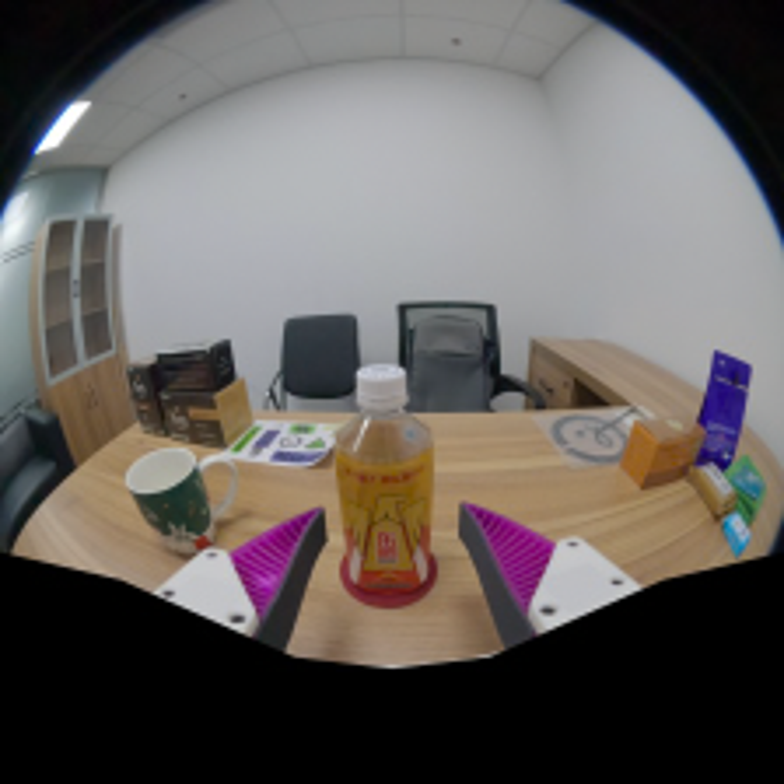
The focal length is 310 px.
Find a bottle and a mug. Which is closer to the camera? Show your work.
Bottle: pixel (386, 505), depth ~ 16.9 cm
Mug: pixel (169, 495), depth ~ 20.1 cm
Compare the depths: 16.9 < 20.1
Closer: bottle
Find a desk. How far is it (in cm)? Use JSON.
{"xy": [526, 474], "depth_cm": 37.6}
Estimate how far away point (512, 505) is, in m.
0.320
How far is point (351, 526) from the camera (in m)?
0.184
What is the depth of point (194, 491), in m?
0.228
